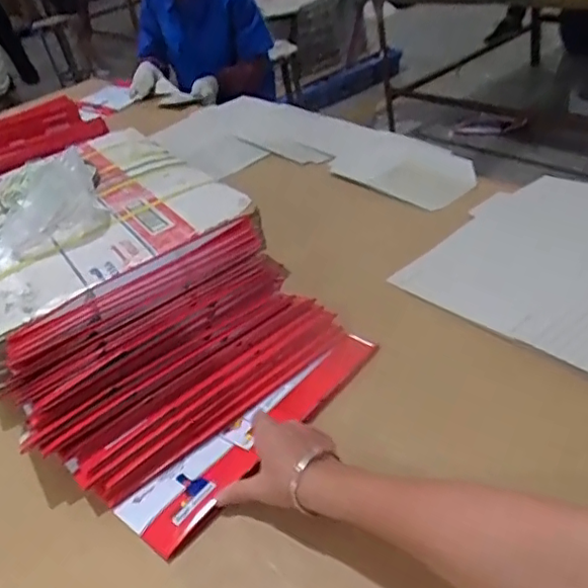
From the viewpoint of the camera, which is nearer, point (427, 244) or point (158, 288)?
point (158, 288)

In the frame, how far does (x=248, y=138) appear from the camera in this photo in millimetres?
1377

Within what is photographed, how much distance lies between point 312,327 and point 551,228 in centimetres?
43.4

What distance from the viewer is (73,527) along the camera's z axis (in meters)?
0.603

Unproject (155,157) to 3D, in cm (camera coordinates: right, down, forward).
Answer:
(-25.9, -25.5, 109.6)

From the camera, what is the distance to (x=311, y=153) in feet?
4.266

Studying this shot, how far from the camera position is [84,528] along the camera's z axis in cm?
60.1

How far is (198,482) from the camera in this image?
611 mm

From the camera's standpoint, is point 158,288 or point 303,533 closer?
point 303,533

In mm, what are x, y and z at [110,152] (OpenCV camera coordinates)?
(-346, -267, 1108)

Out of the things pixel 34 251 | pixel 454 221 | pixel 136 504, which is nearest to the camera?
pixel 136 504

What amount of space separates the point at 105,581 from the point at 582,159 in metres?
2.554

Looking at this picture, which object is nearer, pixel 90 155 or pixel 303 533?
pixel 303 533

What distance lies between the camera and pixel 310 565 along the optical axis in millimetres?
533

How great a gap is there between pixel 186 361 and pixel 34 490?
0.711ft

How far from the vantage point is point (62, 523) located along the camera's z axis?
609 mm

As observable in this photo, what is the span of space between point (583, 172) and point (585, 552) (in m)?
2.525

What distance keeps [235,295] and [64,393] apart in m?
0.240

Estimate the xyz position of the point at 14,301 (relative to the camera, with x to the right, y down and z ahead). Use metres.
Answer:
(-0.371, 0.009, 0.777)

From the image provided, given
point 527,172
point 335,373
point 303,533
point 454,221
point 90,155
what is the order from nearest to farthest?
point 303,533 → point 335,373 → point 454,221 → point 90,155 → point 527,172

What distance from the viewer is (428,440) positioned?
67.5 cm

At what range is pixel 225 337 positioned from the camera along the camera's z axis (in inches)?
28.75
